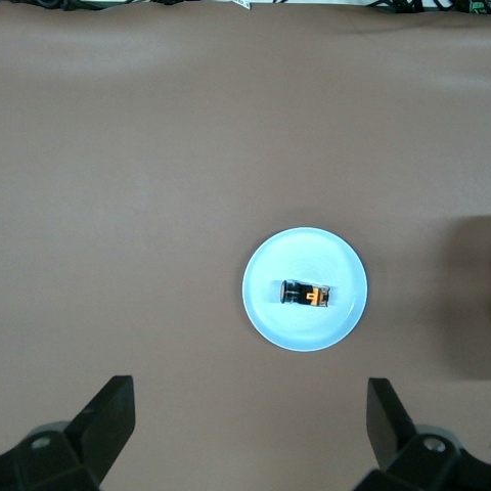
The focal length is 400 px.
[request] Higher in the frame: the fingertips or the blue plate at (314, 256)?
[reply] The blue plate at (314, 256)
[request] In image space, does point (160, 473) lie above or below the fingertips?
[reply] Below
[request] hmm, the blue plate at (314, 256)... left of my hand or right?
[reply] Right
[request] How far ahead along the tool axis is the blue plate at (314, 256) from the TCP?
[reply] 44.1 centimeters
